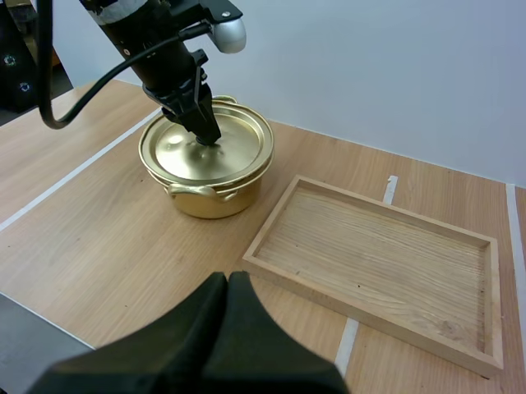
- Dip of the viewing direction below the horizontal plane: 45 deg
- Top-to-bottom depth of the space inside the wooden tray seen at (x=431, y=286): 16 mm
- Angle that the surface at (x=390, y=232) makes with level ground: 1 deg
